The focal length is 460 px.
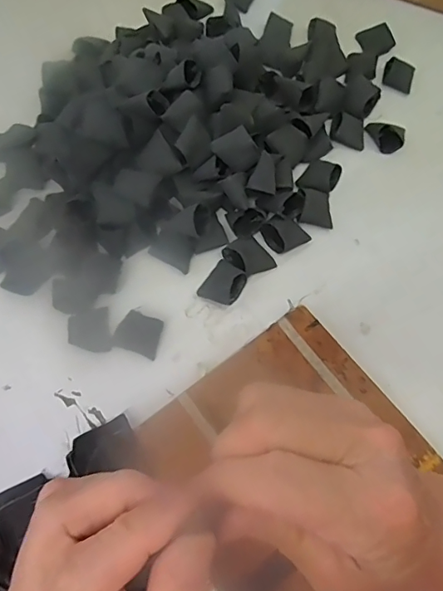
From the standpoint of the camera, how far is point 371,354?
42.2cm

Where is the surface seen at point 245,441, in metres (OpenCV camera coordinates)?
(0.008, 0.051, 0.164)

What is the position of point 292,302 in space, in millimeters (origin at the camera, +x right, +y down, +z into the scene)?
(65, 6, 427)

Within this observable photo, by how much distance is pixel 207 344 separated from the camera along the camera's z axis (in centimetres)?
42.1

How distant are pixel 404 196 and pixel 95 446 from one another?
0.384 metres

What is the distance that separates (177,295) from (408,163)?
0.287 m

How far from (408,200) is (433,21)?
0.859ft

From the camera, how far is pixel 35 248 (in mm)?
437

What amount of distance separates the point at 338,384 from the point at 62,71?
0.420m

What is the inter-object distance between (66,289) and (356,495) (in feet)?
1.138

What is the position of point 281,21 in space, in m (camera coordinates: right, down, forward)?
(0.074, -0.339, 0.563)

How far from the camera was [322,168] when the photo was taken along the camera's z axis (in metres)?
0.476

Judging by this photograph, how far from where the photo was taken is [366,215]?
0.466 m

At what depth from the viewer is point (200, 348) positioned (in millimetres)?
419

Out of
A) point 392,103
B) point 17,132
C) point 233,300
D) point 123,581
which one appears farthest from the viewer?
point 392,103

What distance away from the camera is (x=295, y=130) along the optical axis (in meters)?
0.470

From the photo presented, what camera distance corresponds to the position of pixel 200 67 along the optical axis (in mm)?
462

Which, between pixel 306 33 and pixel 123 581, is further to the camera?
pixel 306 33

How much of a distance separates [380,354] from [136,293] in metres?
0.231

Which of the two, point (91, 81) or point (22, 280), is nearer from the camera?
point (22, 280)

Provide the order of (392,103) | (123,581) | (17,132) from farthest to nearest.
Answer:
(392,103), (17,132), (123,581)

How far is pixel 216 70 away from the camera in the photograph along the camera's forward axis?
0.450m

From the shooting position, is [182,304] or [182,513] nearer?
[182,513]
